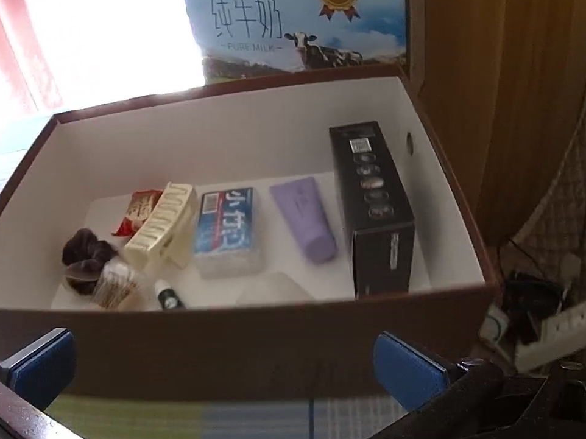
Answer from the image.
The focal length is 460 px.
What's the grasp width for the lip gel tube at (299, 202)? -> Around 1.3 inches.
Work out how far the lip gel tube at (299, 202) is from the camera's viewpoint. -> Around 16.1 inches.
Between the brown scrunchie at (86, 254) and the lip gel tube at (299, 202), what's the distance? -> Around 7.9 inches.
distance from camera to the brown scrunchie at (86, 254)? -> Around 15.8 inches.
